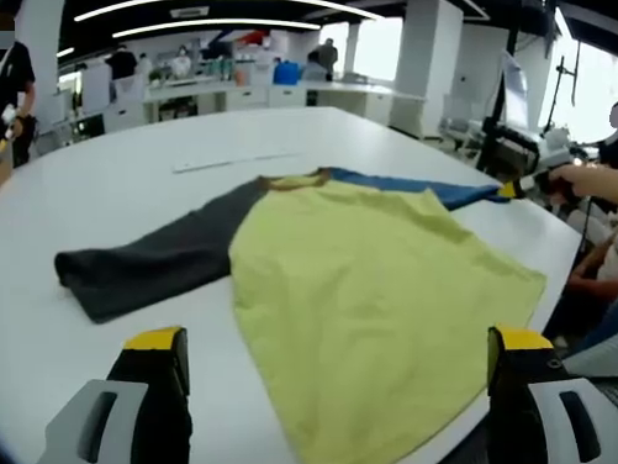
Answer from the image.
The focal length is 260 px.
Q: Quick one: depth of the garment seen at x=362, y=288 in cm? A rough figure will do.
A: 27 centimeters.
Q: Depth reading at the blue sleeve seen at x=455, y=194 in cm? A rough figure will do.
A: 45 centimeters.
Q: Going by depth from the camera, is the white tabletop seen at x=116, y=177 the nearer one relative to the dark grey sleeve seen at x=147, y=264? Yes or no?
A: No.
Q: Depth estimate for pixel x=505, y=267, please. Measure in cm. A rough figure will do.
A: 28 centimeters.
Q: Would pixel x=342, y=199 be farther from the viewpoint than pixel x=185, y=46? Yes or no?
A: No.
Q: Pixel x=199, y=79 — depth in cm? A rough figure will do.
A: 427 centimeters.
